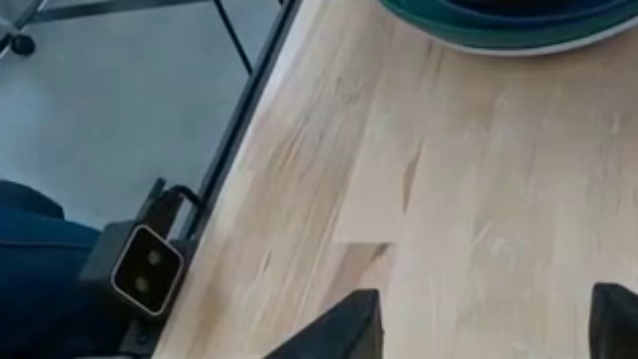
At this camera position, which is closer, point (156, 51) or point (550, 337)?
point (550, 337)

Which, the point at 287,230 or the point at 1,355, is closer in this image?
the point at 287,230

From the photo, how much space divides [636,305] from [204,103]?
1.801m

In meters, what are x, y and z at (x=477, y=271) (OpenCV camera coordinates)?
(0.085, 0.049, 0.341)

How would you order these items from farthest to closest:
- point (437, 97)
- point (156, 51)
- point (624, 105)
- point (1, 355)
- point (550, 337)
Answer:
point (156, 51) → point (1, 355) → point (437, 97) → point (624, 105) → point (550, 337)

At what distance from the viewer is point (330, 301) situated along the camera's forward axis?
371 millimetres

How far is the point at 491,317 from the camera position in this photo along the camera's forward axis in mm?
321

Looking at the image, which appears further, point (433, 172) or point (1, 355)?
point (1, 355)

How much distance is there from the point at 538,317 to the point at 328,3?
0.343m

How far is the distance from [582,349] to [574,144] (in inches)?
5.03

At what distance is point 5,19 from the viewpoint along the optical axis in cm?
260.5

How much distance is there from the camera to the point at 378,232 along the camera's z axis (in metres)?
0.386

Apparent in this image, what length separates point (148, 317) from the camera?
15.71 inches

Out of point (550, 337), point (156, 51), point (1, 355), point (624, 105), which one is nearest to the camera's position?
point (550, 337)

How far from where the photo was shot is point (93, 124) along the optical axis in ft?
6.591

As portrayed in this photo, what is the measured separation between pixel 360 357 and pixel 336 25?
0.473 metres

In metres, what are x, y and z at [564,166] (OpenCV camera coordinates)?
(0.140, -0.008, 0.358)

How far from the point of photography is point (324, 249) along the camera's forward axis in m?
0.396

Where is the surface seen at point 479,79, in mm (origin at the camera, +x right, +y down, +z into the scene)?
(107, -67, 430)

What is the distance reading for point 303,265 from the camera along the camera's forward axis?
1.298 ft

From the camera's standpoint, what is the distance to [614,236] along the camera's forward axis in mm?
318

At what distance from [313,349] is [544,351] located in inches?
9.85

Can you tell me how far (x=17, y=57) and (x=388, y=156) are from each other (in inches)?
92.32
